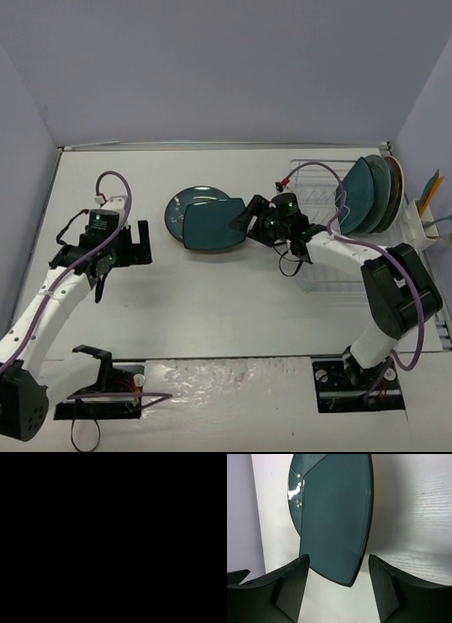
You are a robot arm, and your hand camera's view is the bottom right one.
At what distance from the camera does the spot at (300, 561) appear? [mm] A rough figure will do. Digits only. 120
Which lies at a shorter distance from the camera: the spot at (346, 593) or the spot at (415, 538)? spot at (415, 538)
What is the depth value of the spot at (321, 616)? [mm] A rough figure will do. Digits only. 351
